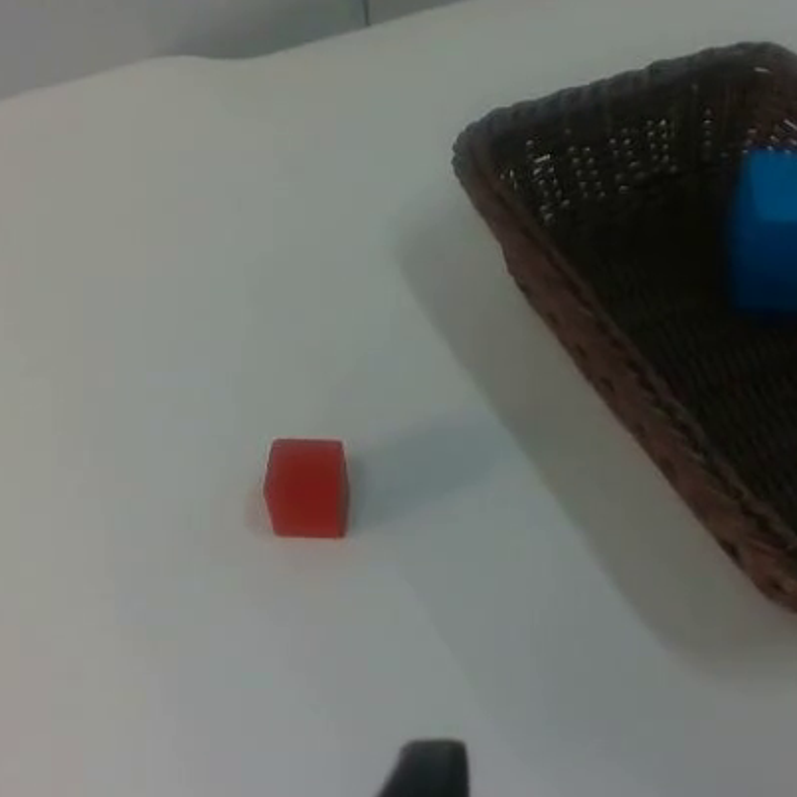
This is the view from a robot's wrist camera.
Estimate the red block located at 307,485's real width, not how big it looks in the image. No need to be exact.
about 3 cm

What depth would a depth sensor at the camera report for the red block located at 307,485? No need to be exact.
about 47 cm

